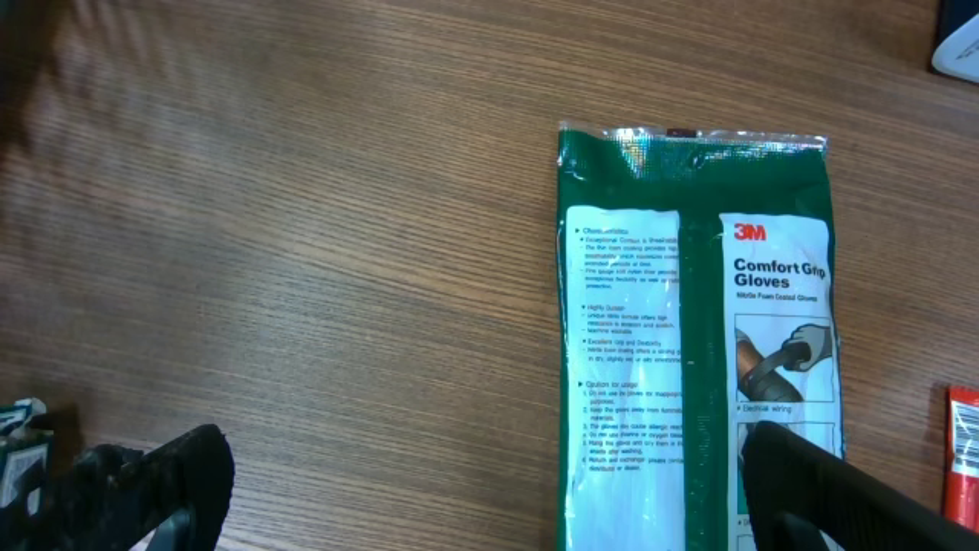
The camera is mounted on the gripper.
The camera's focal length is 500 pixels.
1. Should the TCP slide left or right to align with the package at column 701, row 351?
right
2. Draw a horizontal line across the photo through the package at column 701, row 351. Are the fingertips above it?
no
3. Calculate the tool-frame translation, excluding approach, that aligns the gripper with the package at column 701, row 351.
3.7 inches right and 2.1 inches down
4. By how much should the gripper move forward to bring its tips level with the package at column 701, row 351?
4.4 inches
